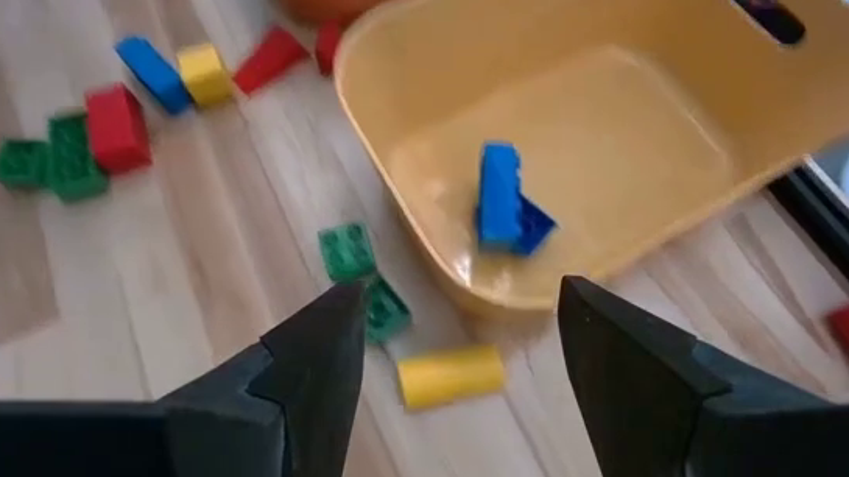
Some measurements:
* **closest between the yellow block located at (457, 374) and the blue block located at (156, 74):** the yellow block
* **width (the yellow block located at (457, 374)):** 1.0 inches
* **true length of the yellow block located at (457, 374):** 2.4 inches
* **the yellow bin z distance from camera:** 16.0 inches
